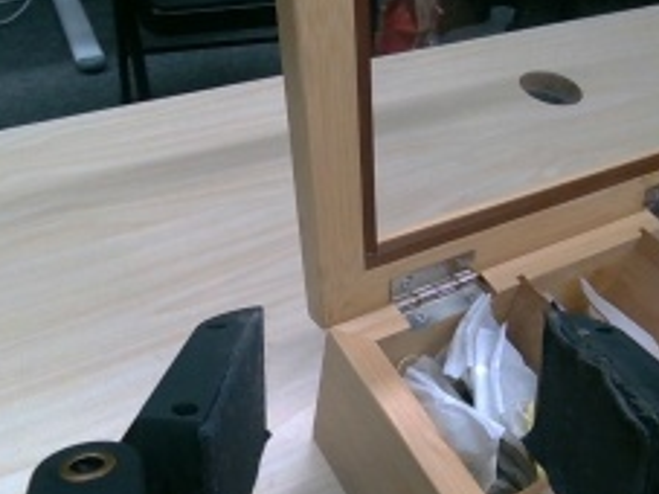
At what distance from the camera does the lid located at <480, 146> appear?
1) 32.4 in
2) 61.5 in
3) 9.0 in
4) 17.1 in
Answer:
3)
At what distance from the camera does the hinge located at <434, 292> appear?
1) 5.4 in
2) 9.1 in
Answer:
2)
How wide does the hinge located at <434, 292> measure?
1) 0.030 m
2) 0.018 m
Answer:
2)
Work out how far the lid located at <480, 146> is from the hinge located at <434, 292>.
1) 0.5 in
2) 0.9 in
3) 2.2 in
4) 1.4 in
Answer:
3)
